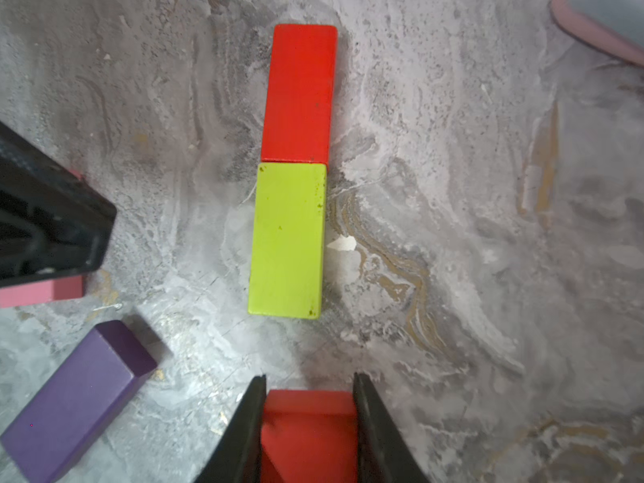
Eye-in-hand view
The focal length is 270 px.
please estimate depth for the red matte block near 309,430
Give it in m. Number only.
0.076
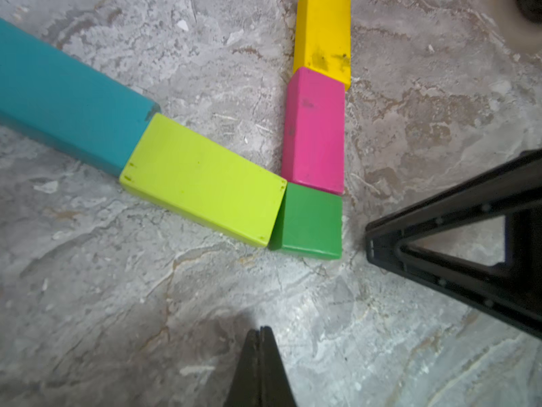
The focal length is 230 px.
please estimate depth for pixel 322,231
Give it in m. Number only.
0.102
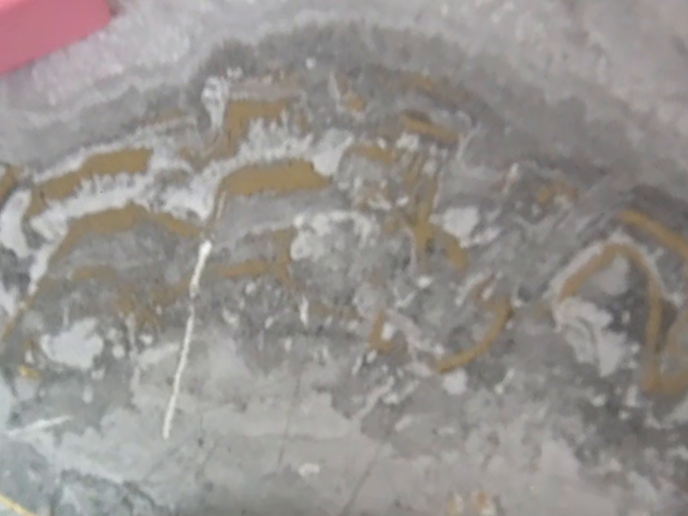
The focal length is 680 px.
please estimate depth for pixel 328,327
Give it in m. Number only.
0.096
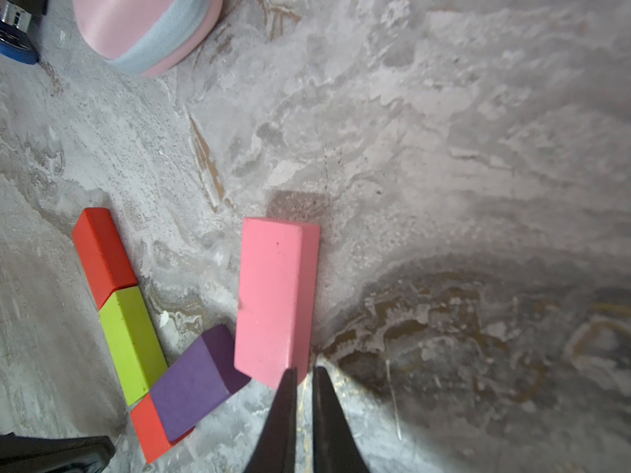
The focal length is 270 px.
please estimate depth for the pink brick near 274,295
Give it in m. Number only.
0.100
